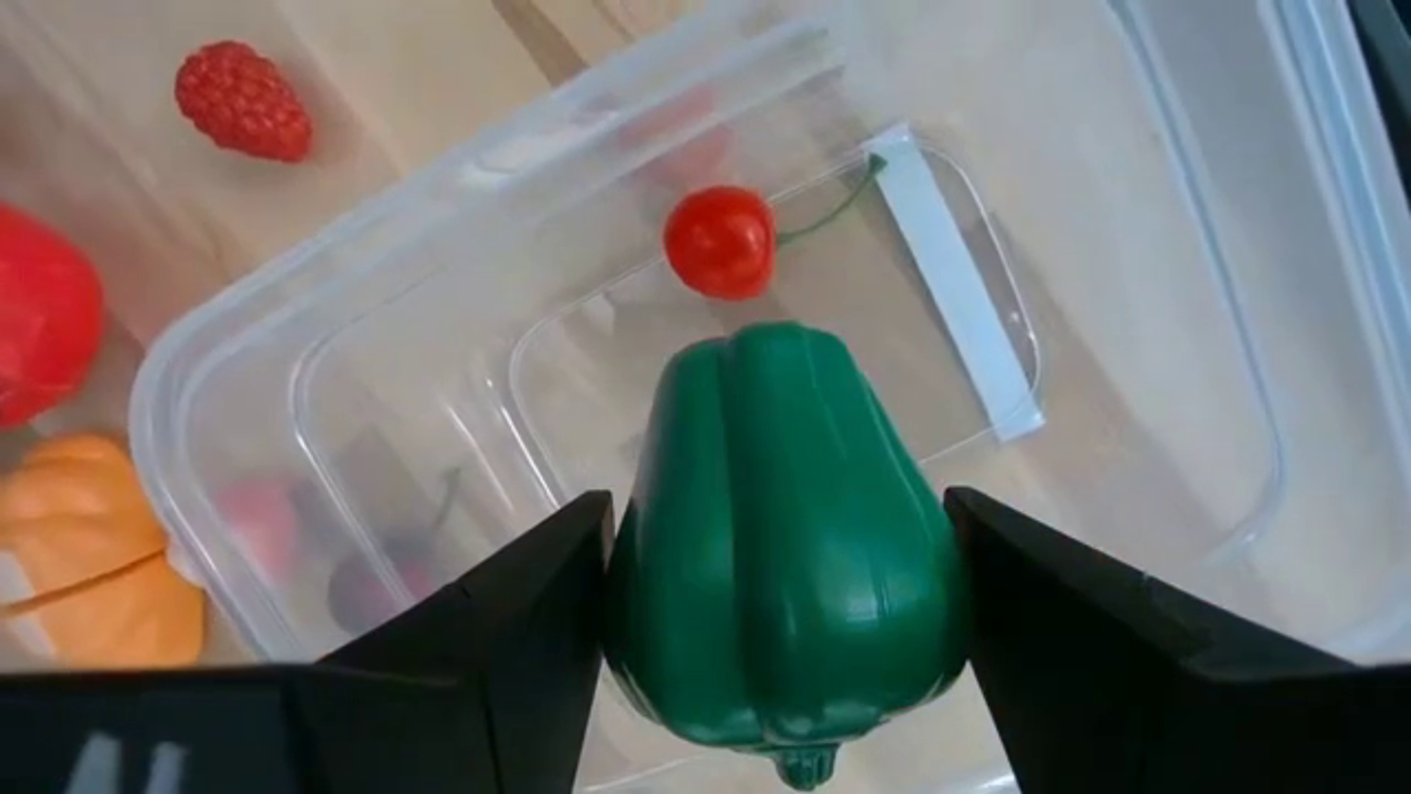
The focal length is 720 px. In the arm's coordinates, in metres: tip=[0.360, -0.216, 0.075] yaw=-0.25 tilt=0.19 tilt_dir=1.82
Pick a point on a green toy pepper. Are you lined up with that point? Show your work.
Green toy pepper: pixel (785, 561)
Spot straight below the gripper: (788, 519)
Gap right in the image ≈ -0.001 m
Gap up in the image ≈ 0.006 m (as if seen from straight overhead; perspective puts the point's pixel below the landing spot)
Image right, in the arm's axes = (cos(yaw), sin(yaw)) = (cos(-0.25), sin(-0.25)) = (0.969, -0.247)
Image up, in the arm's axes = (-sin(yaw), cos(yaw)) = (0.247, 0.969)
Move = gap right * image right + gap up * image up = -0.001 * (0.969, -0.247) + 0.006 * (0.247, 0.969) = (0.001, 0.006) m
New position = tip + move = (0.360, -0.216) + (0.001, 0.006) = (0.361, -0.210) m
Distance to move = sqrt(0.001^2 + 0.006^2) = 0.006 m
Lined up (within 0.02 m)? 0.006 < 0.02, so yes
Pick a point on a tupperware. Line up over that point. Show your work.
Tupperware: pixel (1147, 331)
Spot straight below the gripper: (788, 519)
Gap right in the image ≈ 0.091 m
Gap up in the image ≈ 0.021 m
Image right, in the arm's axes = (cos(yaw), sin(yaw)) = (cos(-0.25), sin(-0.25)) = (0.969, -0.247)
Image up, in the arm's axes = (-sin(yaw), cos(yaw)) = (0.247, 0.969)
Move = gap right * image right + gap up * image up = 0.091 * (0.969, -0.247) + 0.021 * (0.247, 0.969) = (0.093, -0.002) m
New position = tip + move = (0.360, -0.216) + (0.093, -0.002) = (0.453, -0.218) m
Distance to move = sqrt(0.093^2 + (-0.002)^2) = 0.093 m
Lined up before the move (within 0.02 m)? 0.093 >= 0.02, so no
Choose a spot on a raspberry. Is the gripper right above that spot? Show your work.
Raspberry: pixel (243, 100)
Spot straight below the gripper: (788, 519)
Gap right in the image ≈ -0.125 m
Gap up in the image ≈ 0.074 m
Image right, in the arm's axes = (cos(yaw), sin(yaw)) = (cos(-0.25), sin(-0.25)) = (0.969, -0.247)
Image up, in the arm's axes = (-sin(yaw), cos(yaw)) = (0.247, 0.969)
Move = gap right * image right + gap up * image up = -0.125 * (0.969, -0.247) + 0.074 * (0.247, 0.969) = (-0.103, 0.103) m
New position = tip + move = (0.360, -0.216) + (-0.103, 0.103) = (0.257, -0.113) m
Distance to move = sqrt((-0.103)^2 + 0.103^2) = 0.146 m
Lined up (within 0.02 m)? 0.146 >= 0.02, so no
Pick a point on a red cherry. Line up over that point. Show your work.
Red cherry: pixel (722, 239)
Spot straight below the gripper: (788, 519)
Gap right in the image ≈ -0.015 m
Gap up in the image ≈ 0.043 m
Image right, in the arm's axes = (cos(yaw), sin(yaw)) = (cos(-0.25), sin(-0.25)) = (0.969, -0.247)
Image up, in the arm's axes = (-sin(yaw), cos(yaw)) = (0.247, 0.969)
Move = gap right * image right + gap up * image up = -0.015 * (0.969, -0.247) + 0.043 * (0.247, 0.969) = (-0.004, 0.045) m
New position = tip + move = (0.360, -0.216) + (-0.004, 0.045) = (0.356, -0.171) m
Distance to move = sqrt((-0.004)^2 + 0.045^2) = 0.045 m
Lined up before the move (within 0.02 m)? 0.045 >= 0.02, so no
